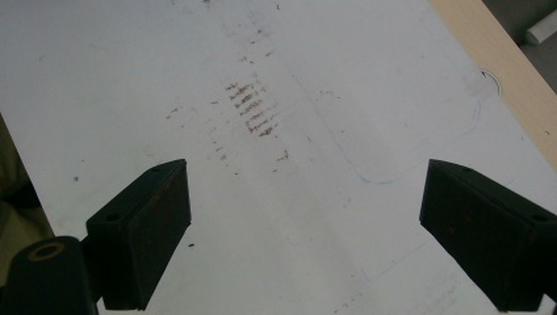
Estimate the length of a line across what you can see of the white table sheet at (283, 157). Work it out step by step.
True size: about 58.0 cm
Opposite edges: (22, 157), (544, 157)
Size in pixels = 544 - 22 = 522 px
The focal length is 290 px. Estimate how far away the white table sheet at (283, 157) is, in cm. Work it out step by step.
Depth = focal length * true size / size in pixels = 290 * 58.0 / 522 = 32.2 cm
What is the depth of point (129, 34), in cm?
33.1
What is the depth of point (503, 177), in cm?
32.2
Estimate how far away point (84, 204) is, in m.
0.293
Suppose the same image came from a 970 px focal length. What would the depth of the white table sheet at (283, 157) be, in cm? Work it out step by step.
Depth = focal length * true size / size in pixels = 970 * 58.0 / 522 = 107.8 cm
